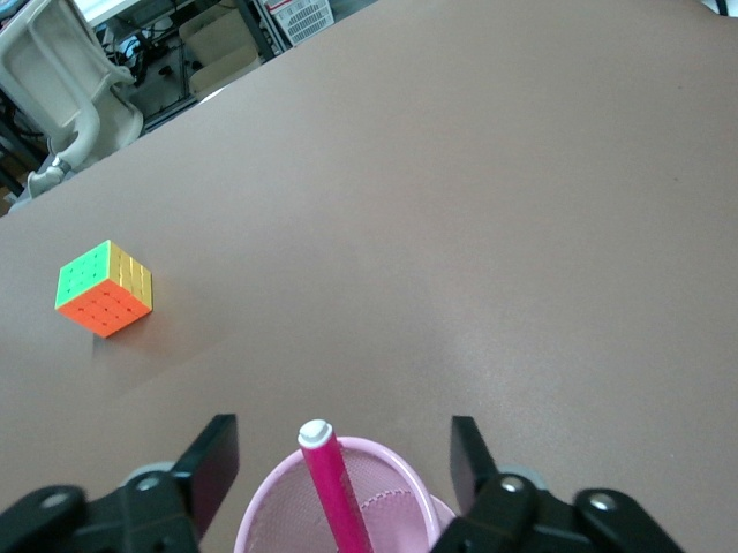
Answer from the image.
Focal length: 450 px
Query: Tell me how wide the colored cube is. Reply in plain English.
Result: The real width of the colored cube is roughly 8.8 centimetres.
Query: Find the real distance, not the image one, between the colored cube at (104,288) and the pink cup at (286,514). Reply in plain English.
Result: The estimated distance from the pink cup to the colored cube is 30.7 centimetres.
